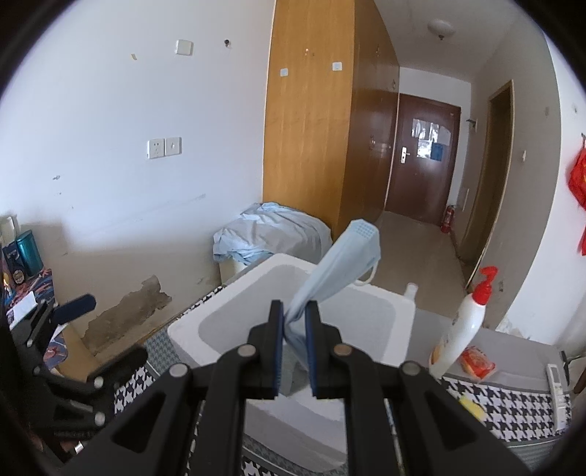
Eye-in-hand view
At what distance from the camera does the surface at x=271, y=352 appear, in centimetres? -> ~7.7 cm
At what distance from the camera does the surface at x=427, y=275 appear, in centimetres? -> ~189.8 cm
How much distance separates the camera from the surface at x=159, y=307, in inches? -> ~42.0 in
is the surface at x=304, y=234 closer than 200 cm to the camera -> yes
